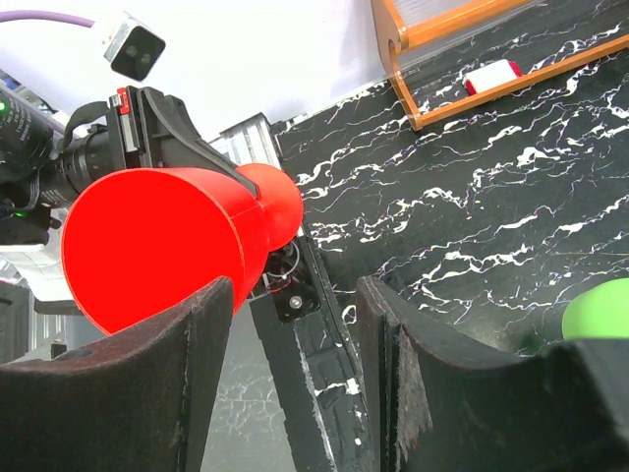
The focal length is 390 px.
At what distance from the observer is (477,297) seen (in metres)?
0.53

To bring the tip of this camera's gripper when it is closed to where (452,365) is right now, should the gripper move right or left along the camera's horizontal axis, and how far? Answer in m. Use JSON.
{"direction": "right", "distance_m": 0.030}

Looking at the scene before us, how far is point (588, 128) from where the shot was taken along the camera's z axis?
56.6cm

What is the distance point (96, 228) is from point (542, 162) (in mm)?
598

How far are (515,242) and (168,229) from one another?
0.50m

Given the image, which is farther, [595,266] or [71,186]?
[595,266]

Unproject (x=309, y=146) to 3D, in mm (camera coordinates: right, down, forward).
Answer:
(-11, -171, 707)

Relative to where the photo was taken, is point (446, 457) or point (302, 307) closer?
point (446, 457)

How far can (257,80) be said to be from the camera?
0.69 meters

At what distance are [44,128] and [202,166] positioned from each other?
0.12m

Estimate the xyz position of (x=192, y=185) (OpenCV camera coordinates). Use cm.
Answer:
(-5.0, -2.2, 15.7)

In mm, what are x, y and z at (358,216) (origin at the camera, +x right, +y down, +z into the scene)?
(70, -37, 628)

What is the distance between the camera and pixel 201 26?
0.57m

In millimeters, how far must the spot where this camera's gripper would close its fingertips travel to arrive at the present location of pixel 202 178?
59

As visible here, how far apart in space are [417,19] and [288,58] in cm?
21.9

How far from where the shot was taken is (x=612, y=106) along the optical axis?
56.6 cm

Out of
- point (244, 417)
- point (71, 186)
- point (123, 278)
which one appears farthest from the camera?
point (244, 417)

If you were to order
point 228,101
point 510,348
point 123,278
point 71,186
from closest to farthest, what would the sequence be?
1. point 123,278
2. point 71,186
3. point 510,348
4. point 228,101

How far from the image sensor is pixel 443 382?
0.06m

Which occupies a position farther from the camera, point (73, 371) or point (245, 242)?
point (245, 242)

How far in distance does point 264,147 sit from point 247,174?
0.44 m

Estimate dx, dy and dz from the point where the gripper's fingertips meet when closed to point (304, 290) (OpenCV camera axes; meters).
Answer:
(-0.009, 0.063, 0.457)

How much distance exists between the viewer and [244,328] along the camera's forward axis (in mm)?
620

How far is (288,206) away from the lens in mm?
312

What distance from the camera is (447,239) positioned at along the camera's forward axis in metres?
0.57

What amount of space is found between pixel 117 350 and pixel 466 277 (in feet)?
1.74

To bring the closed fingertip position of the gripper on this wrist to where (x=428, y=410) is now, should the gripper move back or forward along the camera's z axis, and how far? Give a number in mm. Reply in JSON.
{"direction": "back", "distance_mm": 77}
